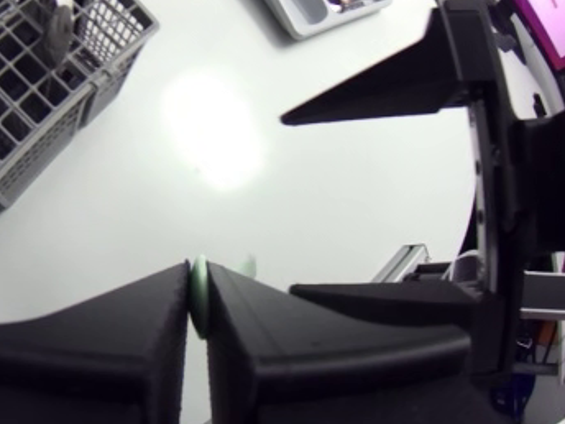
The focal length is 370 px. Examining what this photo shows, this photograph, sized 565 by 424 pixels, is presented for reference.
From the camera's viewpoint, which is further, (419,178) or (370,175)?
(419,178)

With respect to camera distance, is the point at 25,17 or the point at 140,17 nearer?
the point at 25,17

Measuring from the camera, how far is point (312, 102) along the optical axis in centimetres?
14.7

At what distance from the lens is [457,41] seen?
0.123 metres

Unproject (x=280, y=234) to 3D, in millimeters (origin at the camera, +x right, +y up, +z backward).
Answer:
(-2, -23, -391)

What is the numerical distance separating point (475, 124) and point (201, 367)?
0.985 feet

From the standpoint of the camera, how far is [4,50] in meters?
0.156

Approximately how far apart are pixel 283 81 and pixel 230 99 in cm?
8.0

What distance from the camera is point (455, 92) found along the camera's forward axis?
0.441ft

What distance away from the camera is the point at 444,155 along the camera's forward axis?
0.619 metres

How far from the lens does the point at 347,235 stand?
0.449 metres

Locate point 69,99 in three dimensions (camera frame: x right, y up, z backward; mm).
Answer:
(-116, 62, -174)

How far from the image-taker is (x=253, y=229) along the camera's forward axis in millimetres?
374

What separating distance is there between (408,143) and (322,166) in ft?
0.640

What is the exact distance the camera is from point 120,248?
11.61 inches

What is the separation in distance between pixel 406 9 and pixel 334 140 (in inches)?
16.29

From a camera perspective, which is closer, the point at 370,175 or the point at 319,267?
the point at 319,267

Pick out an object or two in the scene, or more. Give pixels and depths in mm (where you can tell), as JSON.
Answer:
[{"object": "green utensil", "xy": [201, 273]}, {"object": "white table", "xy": [214, 155], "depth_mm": 357}]
